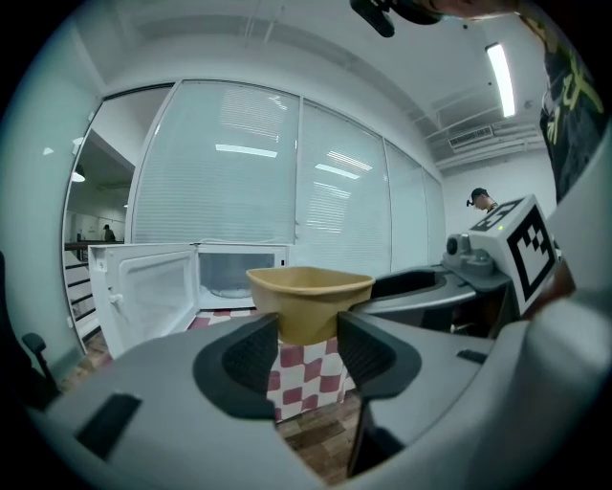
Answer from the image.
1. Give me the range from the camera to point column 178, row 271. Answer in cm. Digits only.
31.1
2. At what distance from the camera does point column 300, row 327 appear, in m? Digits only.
0.111
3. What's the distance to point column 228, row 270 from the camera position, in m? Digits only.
0.661
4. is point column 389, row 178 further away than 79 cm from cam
yes
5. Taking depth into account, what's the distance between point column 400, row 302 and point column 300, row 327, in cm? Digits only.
8.0
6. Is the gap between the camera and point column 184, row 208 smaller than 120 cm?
yes
